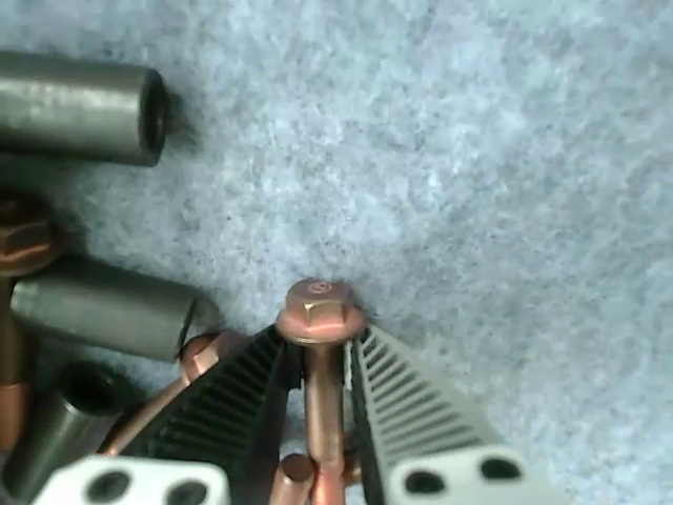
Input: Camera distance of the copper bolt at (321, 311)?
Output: Somewhere near 10.5 cm.
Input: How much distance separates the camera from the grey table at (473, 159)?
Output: Depth: 10.1 cm.
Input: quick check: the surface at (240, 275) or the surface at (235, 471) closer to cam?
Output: The surface at (235, 471) sits closer.
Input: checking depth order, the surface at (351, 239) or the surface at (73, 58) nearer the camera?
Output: The surface at (73, 58), it seems.
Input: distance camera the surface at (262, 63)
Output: Its depth is about 9.2 cm.
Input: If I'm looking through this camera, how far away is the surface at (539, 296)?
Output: About 11.9 cm.
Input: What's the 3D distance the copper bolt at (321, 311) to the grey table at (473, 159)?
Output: Straight line: 4.7 cm.
